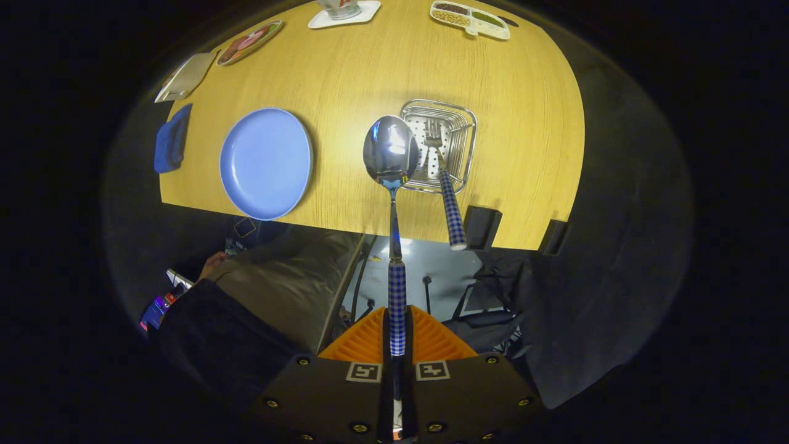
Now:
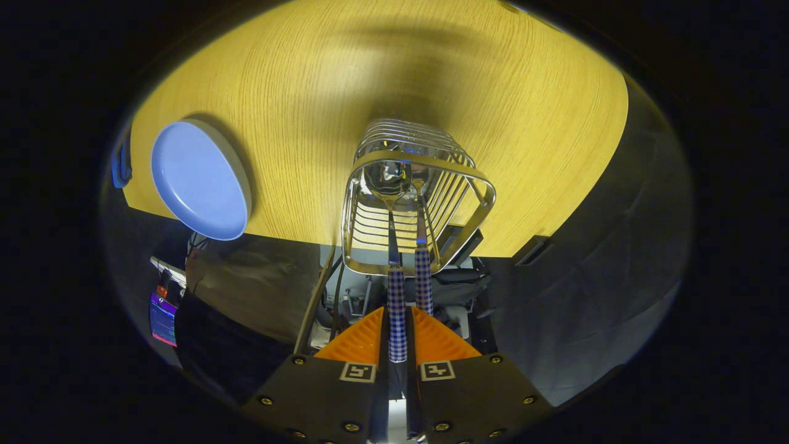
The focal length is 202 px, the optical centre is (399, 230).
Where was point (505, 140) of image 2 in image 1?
[494, 130]
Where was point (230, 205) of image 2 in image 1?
[284, 188]
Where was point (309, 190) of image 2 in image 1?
[359, 175]
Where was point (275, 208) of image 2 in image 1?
[326, 192]
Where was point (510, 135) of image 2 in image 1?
[496, 127]
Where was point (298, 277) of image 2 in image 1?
[325, 289]
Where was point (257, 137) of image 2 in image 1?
[326, 132]
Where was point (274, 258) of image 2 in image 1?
[304, 269]
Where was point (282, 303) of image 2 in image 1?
[305, 304]
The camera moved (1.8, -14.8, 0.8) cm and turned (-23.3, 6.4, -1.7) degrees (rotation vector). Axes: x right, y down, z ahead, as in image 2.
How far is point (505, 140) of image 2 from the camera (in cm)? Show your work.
Match in image 1: (494, 130)
Lens distortion: too large to triangulate
Depth by eye ≈ 16.1 cm
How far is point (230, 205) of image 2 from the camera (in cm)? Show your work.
Match in image 1: (284, 188)
Lens distortion: too large to triangulate
Depth by eye ≈ 20.1 cm
